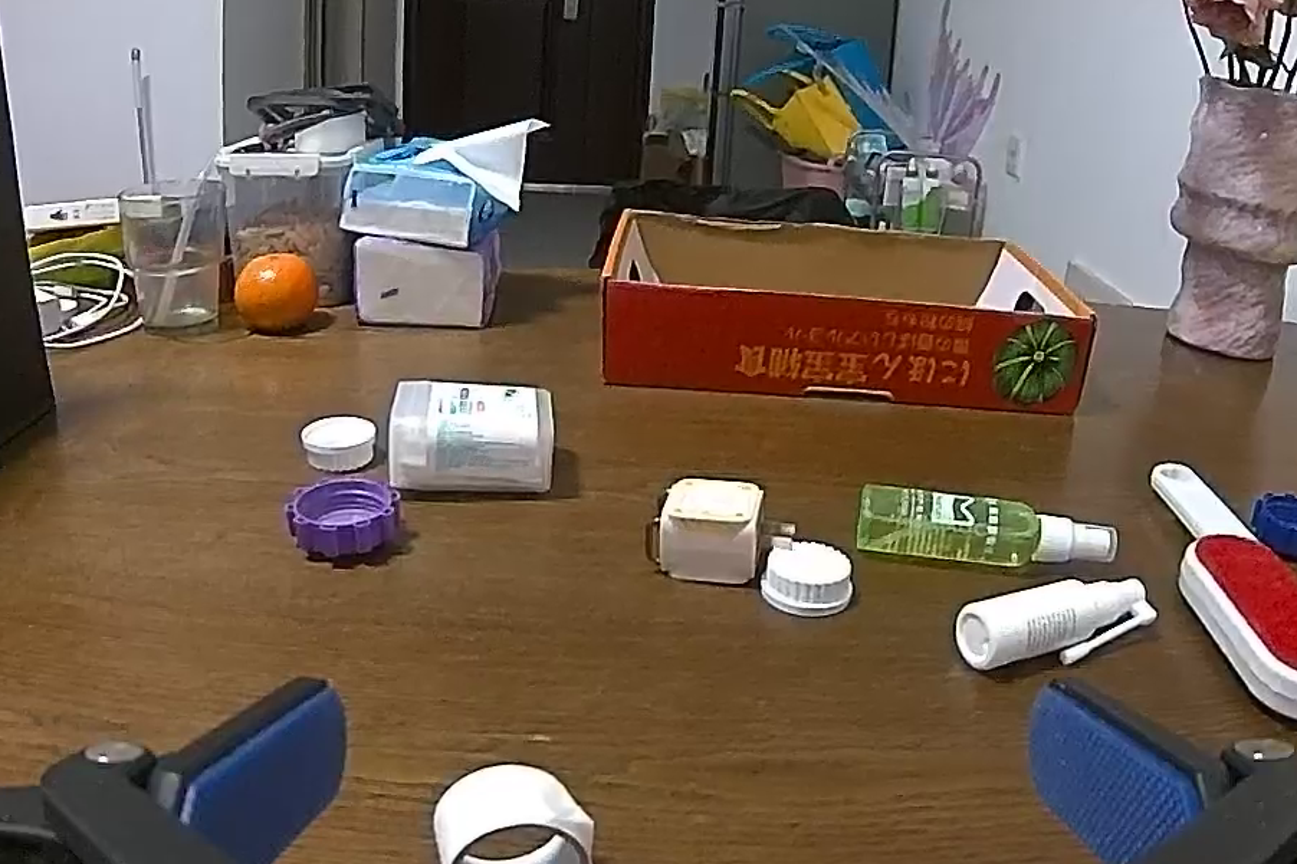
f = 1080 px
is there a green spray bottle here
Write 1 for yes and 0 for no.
1
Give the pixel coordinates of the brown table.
column 122, row 614
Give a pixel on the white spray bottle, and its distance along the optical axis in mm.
column 1050, row 618, 427 millimeters
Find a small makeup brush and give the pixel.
Not in frame
